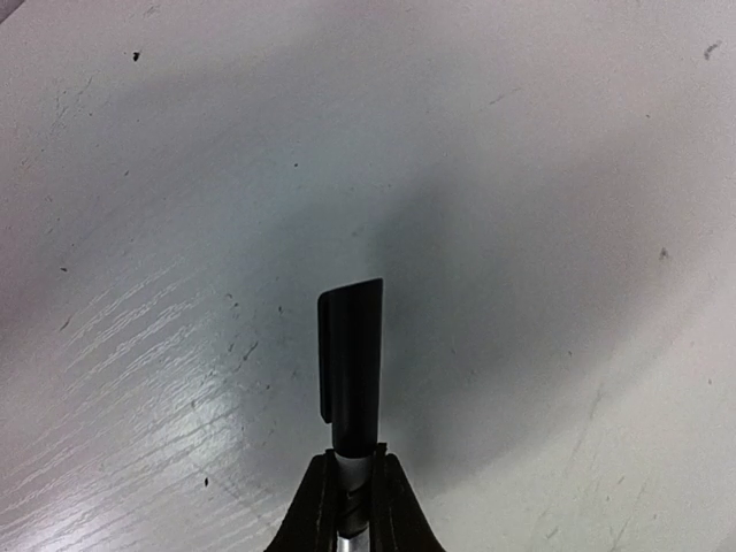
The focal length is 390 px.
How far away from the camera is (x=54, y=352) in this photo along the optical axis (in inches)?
3.82

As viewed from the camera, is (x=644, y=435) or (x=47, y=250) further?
(x=644, y=435)

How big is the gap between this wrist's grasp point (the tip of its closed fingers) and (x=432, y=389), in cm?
3.2

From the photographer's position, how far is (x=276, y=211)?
0.333ft

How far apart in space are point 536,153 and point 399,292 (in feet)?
0.196

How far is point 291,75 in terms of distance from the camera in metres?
0.099

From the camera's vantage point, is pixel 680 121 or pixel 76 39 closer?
pixel 76 39

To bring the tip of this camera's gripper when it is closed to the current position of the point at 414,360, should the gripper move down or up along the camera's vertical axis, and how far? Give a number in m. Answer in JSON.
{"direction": "up", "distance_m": 0.026}

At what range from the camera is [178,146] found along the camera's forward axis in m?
0.097

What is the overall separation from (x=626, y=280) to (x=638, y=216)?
2.3cm

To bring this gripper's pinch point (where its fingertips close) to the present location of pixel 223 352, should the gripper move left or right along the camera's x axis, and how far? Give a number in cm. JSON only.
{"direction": "left", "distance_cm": 3.8}

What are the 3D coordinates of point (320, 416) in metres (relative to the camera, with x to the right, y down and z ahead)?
(-0.011, 0.043, 0.108)

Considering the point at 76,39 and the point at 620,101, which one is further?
the point at 620,101

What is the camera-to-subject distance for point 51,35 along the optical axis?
0.087 m

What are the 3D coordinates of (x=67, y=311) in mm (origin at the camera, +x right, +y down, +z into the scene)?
(-89, 13, 97)

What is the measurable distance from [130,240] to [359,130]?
0.234ft

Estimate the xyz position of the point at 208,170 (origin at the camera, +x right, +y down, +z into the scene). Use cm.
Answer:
(-4.0, -2.7, 9.9)

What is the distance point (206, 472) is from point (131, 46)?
0.134 metres

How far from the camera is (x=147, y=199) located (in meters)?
0.097

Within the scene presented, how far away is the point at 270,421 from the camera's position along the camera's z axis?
106 mm

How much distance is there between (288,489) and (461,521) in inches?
2.48

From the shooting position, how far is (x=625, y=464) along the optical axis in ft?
0.405

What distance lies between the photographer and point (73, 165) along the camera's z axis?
0.093 meters

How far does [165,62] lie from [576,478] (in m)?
0.202

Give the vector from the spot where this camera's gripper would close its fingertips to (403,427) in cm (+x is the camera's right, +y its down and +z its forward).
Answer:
(1.3, -0.4, 1.7)
